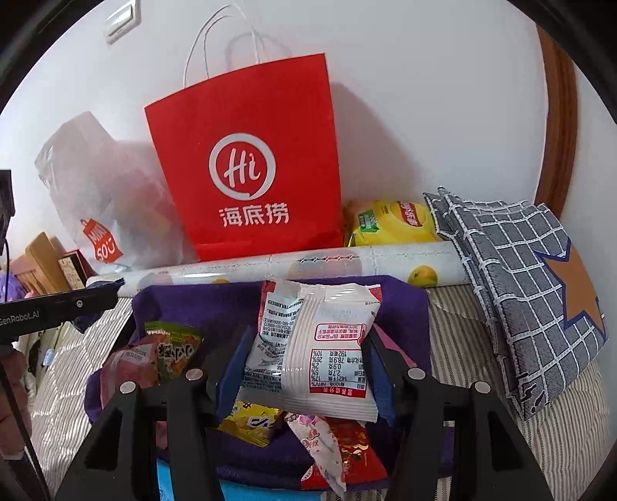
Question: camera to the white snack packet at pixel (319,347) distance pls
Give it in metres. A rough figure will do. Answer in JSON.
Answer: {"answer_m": 0.10}

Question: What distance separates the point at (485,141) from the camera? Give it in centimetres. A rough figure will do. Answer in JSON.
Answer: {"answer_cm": 28}

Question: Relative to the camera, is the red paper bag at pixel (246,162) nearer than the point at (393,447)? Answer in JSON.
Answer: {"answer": false}

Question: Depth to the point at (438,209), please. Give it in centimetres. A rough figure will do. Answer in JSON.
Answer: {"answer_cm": 32}

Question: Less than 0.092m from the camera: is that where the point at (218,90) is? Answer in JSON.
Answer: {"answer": false}

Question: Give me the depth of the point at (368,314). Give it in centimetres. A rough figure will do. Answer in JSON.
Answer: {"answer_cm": 12}

